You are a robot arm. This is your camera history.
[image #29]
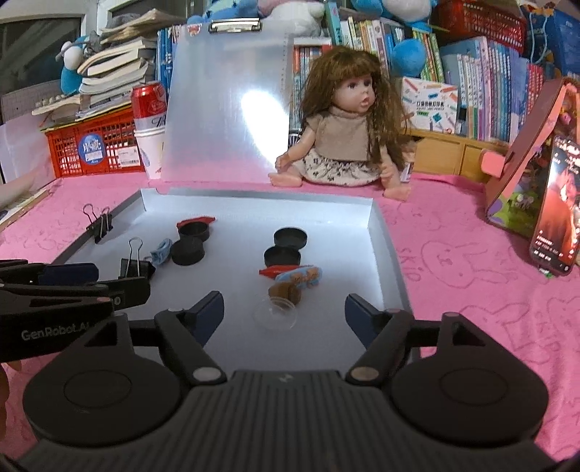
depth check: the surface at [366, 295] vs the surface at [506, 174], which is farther The surface at [506, 174].
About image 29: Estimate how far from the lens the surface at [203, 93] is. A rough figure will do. 423 mm.
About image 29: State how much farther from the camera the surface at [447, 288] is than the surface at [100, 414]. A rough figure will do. 180 mm.
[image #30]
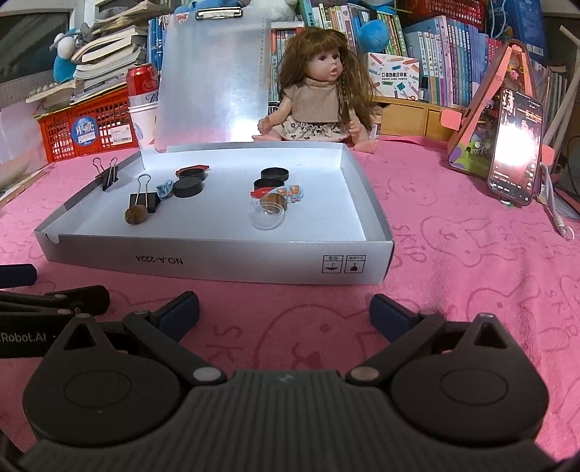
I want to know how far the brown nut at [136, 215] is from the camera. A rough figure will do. 231 mm.
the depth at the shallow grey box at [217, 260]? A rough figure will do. 165 mm.
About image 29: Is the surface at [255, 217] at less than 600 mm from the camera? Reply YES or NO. YES.
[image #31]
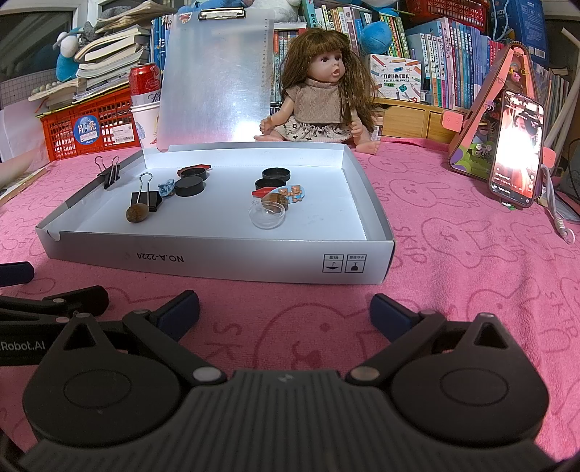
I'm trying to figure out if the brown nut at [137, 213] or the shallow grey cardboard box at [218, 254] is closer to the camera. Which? The shallow grey cardboard box.
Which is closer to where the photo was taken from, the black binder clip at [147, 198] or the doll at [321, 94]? The black binder clip.
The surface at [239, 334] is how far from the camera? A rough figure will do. 141 mm.
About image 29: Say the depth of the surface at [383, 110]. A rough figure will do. 370 mm.
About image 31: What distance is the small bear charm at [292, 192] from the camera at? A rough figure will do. 262 mm.
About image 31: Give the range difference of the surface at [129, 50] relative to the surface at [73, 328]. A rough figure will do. 354 mm.
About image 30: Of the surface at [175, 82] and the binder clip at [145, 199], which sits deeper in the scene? The surface at [175, 82].
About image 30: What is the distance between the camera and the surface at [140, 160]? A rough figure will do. 354 mm.
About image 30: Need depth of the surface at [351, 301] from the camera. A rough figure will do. 163 mm.
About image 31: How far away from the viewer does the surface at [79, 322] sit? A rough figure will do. 66 mm.
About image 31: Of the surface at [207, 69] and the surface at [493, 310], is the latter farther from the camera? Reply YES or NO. NO.
